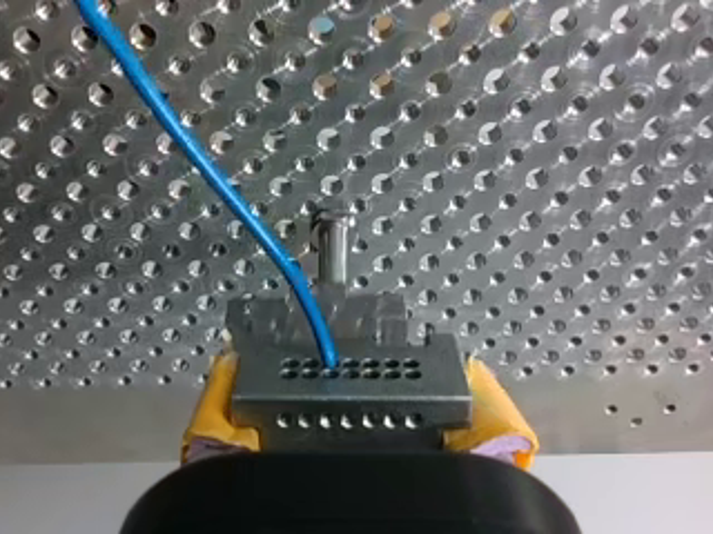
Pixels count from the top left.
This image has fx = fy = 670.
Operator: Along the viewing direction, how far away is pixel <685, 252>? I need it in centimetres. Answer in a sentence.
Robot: From where the picture was taken, pixel <685, 252> is about 28.9 centimetres away.
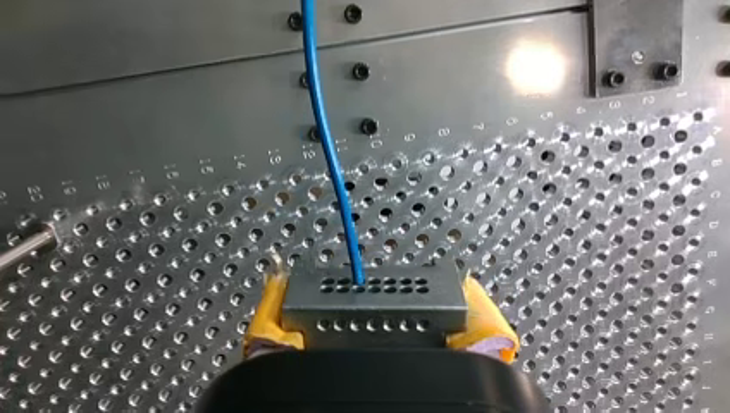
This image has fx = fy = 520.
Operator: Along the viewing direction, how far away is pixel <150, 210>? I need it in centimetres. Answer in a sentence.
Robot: From where the picture was taken, pixel <150, 210> is about 30.8 centimetres away.
